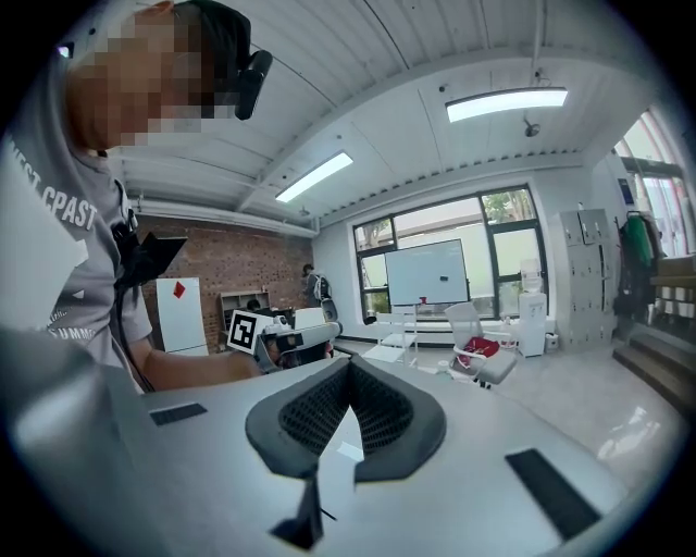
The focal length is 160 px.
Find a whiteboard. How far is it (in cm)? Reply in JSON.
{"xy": [431, 271], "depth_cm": 224.4}
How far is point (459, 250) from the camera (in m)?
2.007
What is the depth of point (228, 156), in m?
1.416
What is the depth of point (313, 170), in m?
1.581
